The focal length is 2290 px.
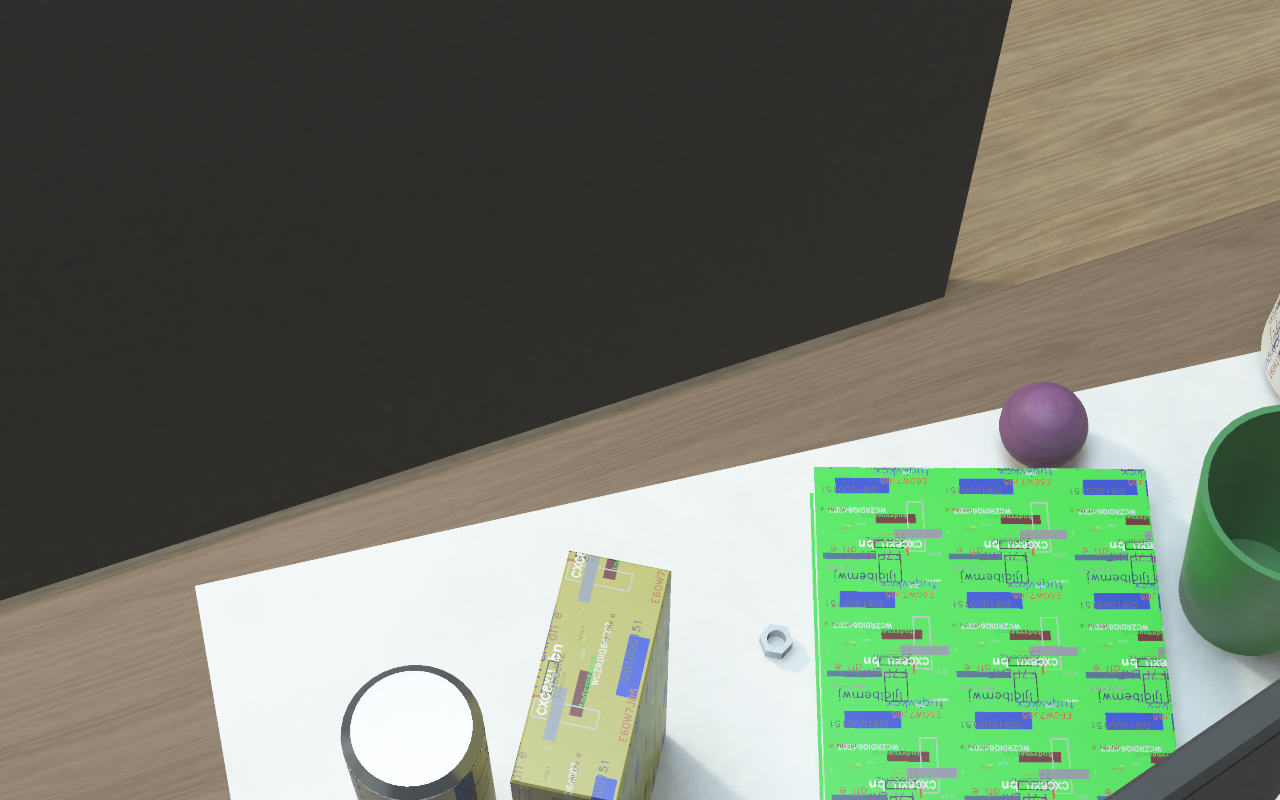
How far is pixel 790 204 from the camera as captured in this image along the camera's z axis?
1666 mm

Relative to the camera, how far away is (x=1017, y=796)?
3.088 ft

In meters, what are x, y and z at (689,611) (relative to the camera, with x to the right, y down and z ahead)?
(0.022, 0.093, 1.010)

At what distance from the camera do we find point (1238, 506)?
100.0 cm

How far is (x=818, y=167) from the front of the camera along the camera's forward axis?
1636 mm

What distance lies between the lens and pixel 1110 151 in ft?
6.398

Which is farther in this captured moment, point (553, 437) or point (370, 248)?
point (370, 248)

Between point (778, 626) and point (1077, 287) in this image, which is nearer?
point (778, 626)

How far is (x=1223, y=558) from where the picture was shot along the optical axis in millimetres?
924

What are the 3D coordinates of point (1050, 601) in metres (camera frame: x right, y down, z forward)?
(0.176, 0.087, 0.983)

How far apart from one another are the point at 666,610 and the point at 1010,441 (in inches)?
9.55

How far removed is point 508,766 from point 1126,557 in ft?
0.925

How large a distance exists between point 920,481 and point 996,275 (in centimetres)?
90.7

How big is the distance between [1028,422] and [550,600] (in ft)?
0.742

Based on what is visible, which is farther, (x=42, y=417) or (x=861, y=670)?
(x=42, y=417)

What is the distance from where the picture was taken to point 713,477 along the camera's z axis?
3.417 feet

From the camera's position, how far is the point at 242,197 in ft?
4.665

